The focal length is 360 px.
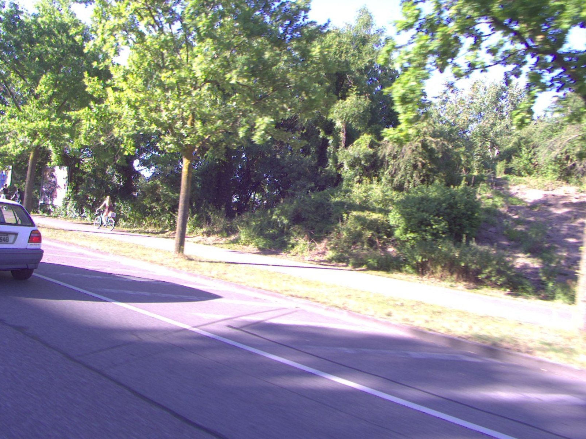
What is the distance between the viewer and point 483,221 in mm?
16439

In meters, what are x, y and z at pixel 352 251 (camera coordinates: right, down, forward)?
(2.48, 1.29, 15.31)

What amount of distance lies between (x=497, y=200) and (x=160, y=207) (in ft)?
57.0

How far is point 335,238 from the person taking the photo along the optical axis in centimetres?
1631

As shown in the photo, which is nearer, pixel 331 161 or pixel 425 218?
pixel 425 218

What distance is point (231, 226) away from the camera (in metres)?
19.0

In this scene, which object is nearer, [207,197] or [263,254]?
[263,254]

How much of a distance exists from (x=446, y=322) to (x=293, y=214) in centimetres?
1077

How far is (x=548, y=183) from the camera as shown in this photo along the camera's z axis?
19.9m

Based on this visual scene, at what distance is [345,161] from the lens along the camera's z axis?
18750 millimetres

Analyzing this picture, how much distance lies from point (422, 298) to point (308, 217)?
28.9 feet

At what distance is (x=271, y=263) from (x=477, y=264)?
693 cm

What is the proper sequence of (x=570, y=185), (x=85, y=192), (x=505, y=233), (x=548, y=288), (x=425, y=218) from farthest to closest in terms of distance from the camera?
1. (x=85, y=192)
2. (x=570, y=185)
3. (x=505, y=233)
4. (x=425, y=218)
5. (x=548, y=288)

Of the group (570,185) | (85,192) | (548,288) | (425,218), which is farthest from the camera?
(85,192)

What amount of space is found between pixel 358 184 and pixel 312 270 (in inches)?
375

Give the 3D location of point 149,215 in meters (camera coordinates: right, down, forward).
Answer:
(-8.93, -0.25, 22.09)

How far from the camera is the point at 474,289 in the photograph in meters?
12.0

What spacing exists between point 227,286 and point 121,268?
3.16 meters

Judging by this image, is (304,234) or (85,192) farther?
(85,192)

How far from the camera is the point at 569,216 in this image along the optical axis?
16.3 metres

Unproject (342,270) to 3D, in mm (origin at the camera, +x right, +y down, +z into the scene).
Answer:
(1790, 1769, 13147)

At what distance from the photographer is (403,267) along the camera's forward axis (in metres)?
13.4

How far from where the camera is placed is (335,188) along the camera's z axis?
799 inches
